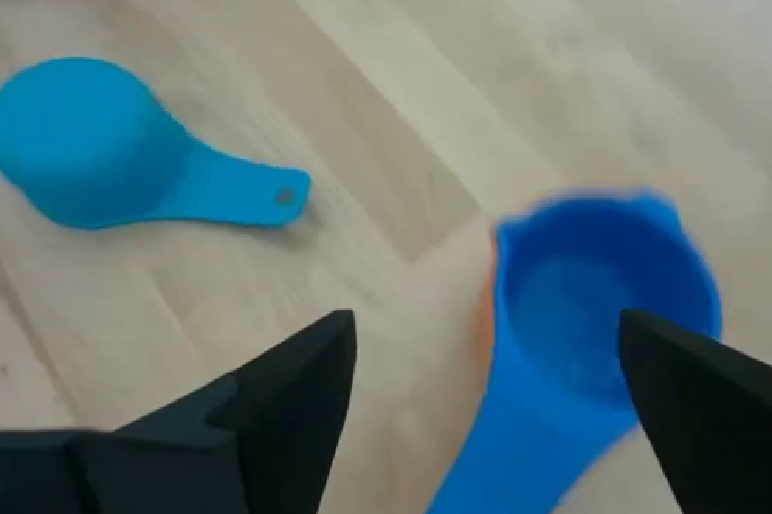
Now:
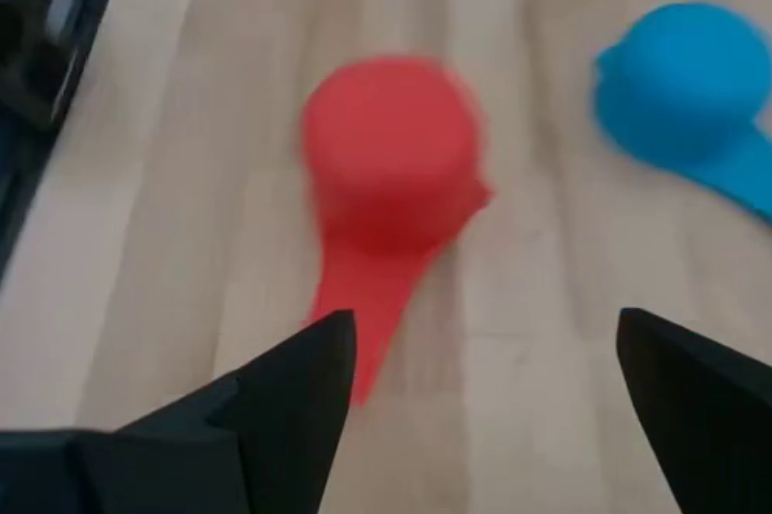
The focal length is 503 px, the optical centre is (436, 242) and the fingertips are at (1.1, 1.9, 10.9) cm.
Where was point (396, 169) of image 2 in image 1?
out of view
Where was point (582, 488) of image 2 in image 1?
out of view
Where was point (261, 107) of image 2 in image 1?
out of view
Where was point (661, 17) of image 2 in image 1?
[2, 100]
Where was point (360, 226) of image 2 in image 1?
out of view
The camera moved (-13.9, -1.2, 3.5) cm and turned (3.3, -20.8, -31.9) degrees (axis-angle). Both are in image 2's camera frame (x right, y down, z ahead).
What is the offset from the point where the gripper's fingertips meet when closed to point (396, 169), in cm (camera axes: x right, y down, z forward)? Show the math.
Match in image 1: out of view, so can't triangulate
Depth ~ 17.3 cm
Right of the camera = (x - centre x) * depth / focal length = (396 - 436) * 17.3 / 503 = -1.4 cm
Down from the camera = (y - centre y) * depth / focal length = (169 - 242) * 17.3 / 503 = -2.5 cm
From the fingertips = (right, down, depth) - fingertips = (-1.4, -2.5, 17.3) - (1.1, 1.9, 10.9) = (-2.5, -4.4, 6.4) cm
If I closed now, would that point be between the fingertips? no
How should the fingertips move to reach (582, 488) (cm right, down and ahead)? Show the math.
Match in image 1: out of view, so can't triangulate
Depth ~ 17.0 cm
Right of the camera = (x - centre x) * depth / focal length = (582 - 436) * 17.0 / 503 = 4.9 cm
Down from the camera = (y - centre y) * depth / focal length = (488 - 242) * 17.0 / 503 = 8.3 cm
From the fingertips = (right, down, depth) - fingertips = (4.9, 8.3, 17.0) - (1.1, 1.9, 10.9) = (3.8, 6.4, 6.1) cm
If I closed now, would that point be between the fingertips? no
